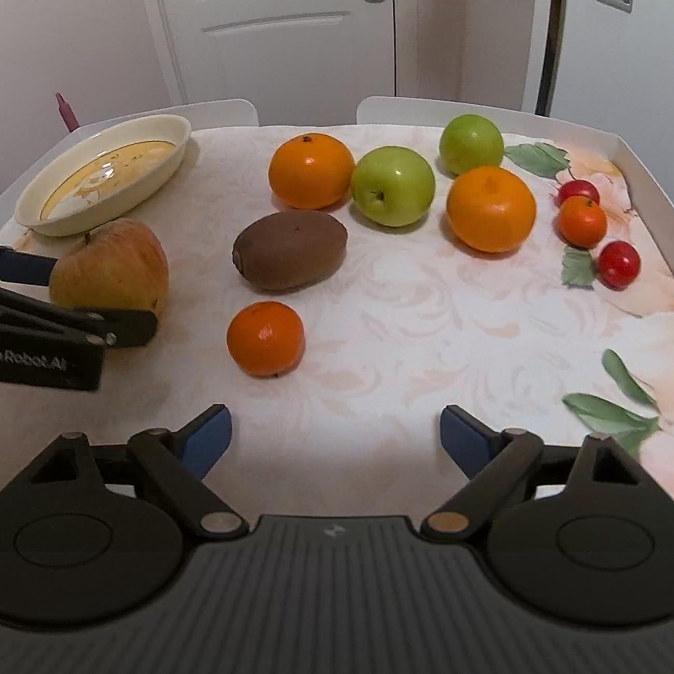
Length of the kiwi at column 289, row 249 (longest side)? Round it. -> 7 cm
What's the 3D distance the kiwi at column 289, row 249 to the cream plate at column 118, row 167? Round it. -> 28 cm
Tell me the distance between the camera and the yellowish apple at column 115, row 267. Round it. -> 17 cm
